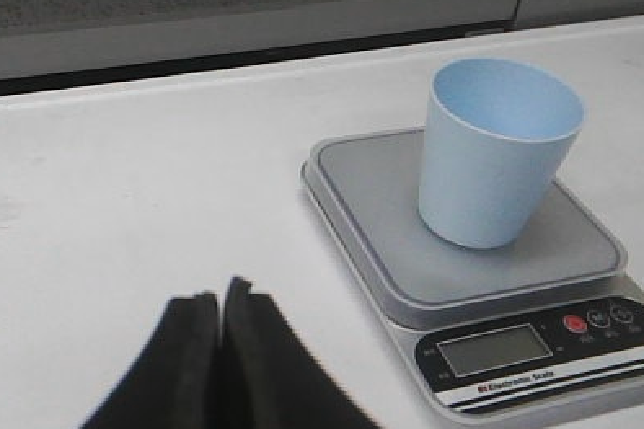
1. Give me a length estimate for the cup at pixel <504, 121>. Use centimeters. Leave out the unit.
10.1
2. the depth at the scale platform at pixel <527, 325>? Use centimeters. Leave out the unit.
41.4
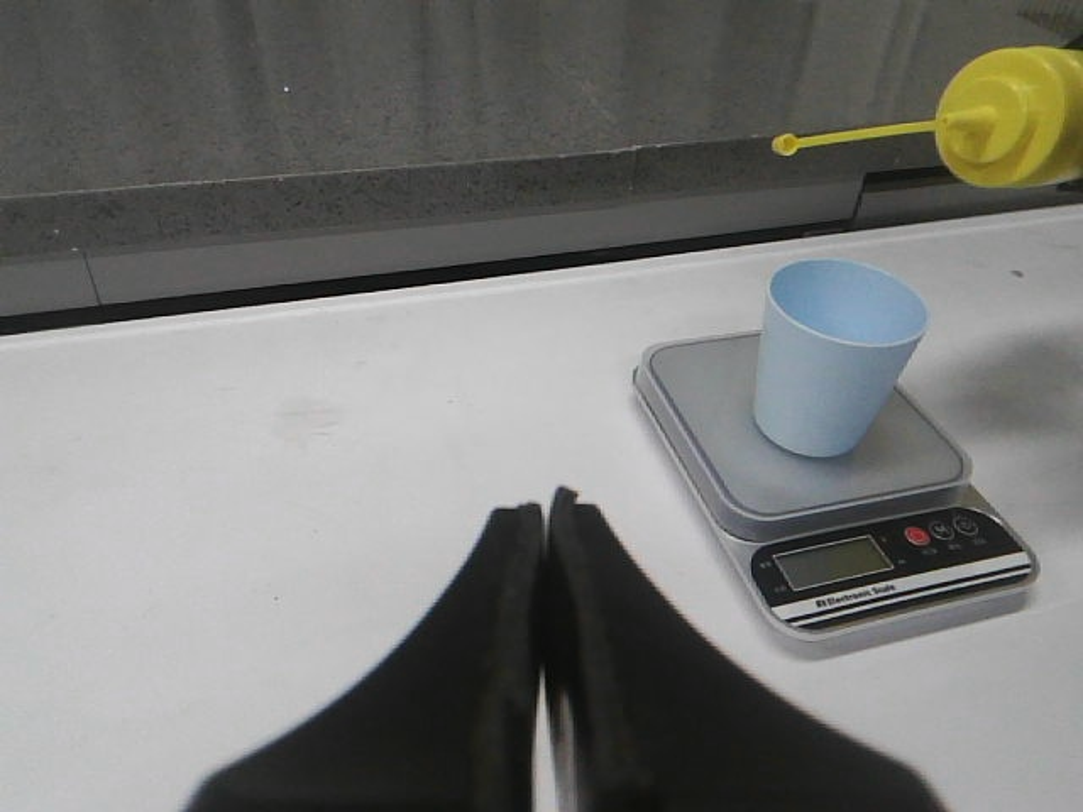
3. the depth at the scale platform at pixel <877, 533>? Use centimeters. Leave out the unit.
41.6
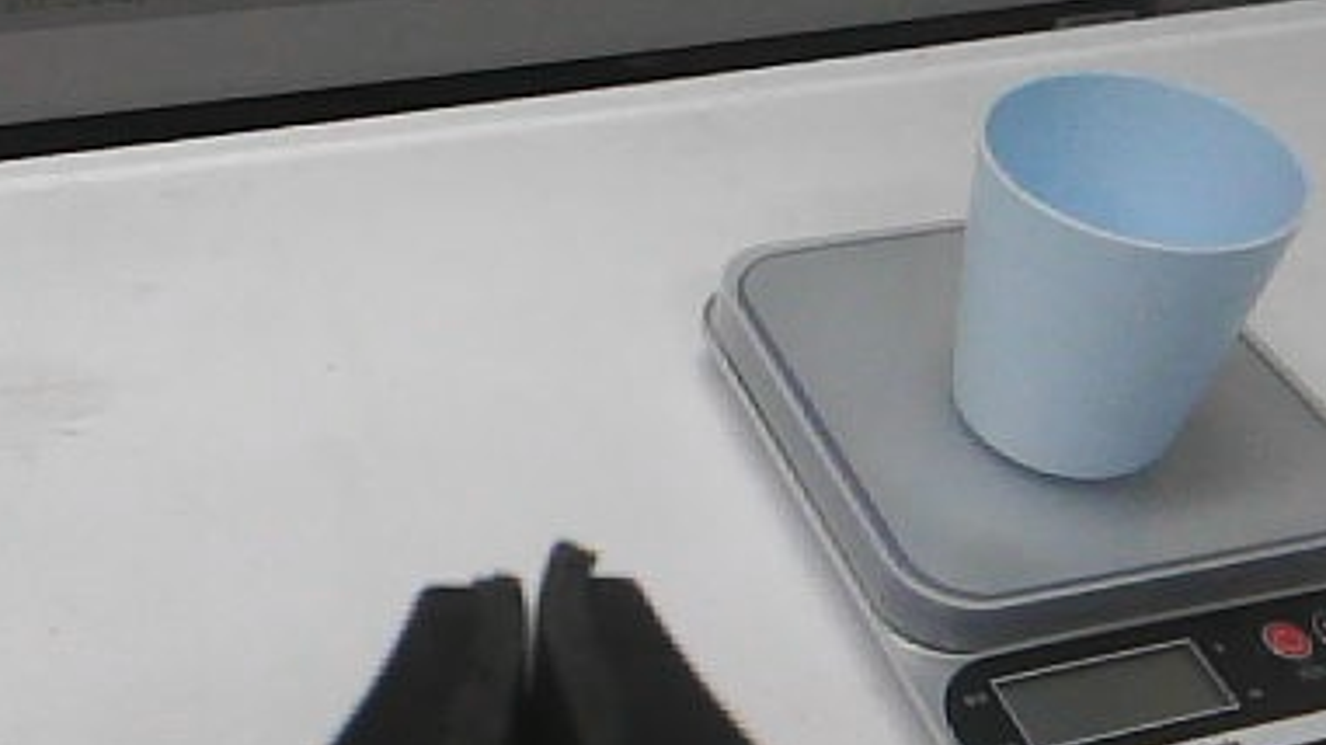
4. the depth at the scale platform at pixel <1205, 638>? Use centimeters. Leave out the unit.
41.7
